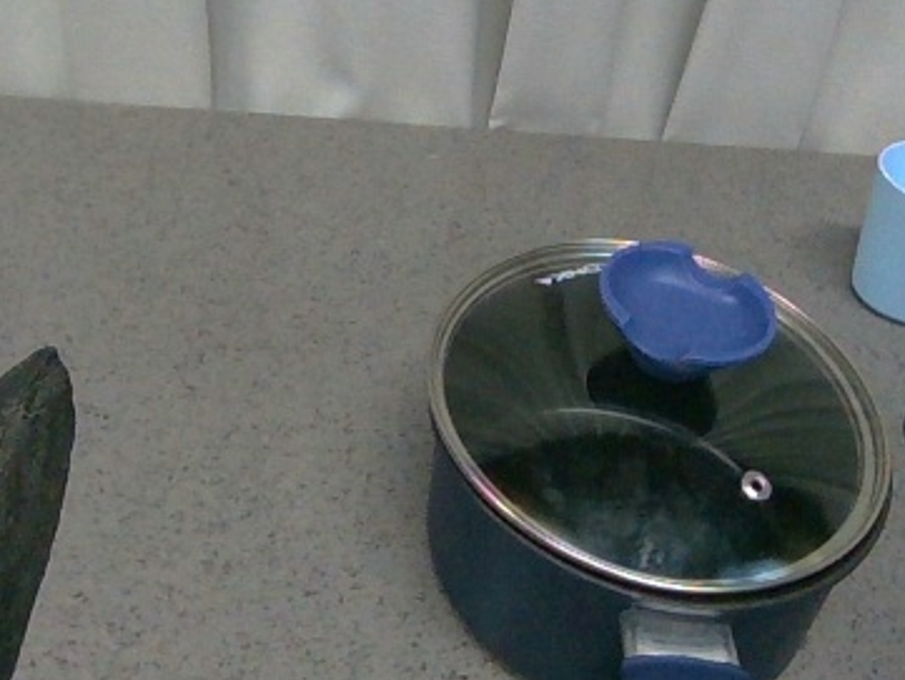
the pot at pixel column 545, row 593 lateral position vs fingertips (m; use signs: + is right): +0.041
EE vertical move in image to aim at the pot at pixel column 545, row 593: down
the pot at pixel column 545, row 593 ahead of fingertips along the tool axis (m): 0.141
